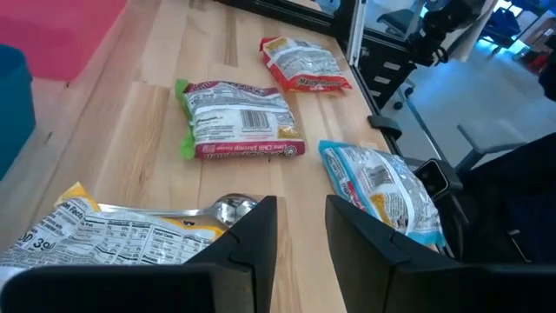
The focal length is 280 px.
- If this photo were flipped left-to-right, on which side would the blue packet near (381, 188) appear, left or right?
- left
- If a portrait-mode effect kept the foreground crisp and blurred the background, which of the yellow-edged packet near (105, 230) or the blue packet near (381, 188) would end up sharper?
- the yellow-edged packet
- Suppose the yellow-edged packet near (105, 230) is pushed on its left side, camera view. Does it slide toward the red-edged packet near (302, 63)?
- yes
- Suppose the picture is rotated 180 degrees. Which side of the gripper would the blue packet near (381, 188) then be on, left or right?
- left
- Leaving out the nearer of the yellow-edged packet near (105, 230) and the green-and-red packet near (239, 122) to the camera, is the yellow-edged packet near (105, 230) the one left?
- no
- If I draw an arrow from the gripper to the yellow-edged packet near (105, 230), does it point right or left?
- left
